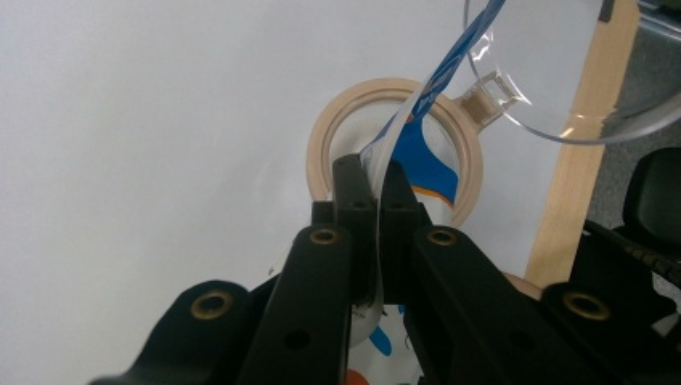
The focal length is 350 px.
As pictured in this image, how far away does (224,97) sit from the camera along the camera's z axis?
25.0 cm

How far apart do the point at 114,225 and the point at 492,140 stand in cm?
27.2

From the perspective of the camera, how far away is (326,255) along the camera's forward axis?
0.072 meters

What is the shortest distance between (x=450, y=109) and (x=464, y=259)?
0.105 meters

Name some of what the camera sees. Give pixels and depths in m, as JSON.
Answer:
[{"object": "round container", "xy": [466, 156], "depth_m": 0.157}]

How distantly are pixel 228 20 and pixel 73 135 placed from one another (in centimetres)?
13.7

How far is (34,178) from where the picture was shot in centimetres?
23.2

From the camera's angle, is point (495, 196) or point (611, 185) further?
point (611, 185)

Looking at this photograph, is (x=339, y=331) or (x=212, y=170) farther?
(x=212, y=170)

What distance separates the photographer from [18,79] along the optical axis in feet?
0.794

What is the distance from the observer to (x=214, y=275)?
0.230 metres

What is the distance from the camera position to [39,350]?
216 millimetres

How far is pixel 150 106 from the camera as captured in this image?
0.804 ft

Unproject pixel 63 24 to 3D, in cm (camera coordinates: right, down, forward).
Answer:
(-20.0, -12.2, 25.0)

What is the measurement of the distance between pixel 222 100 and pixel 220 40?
47 mm

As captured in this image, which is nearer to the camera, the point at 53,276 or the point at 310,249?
the point at 310,249

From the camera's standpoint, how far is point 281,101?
25.2cm

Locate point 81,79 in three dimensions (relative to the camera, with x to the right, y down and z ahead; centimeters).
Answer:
(-18.4, -8.1, 24.5)
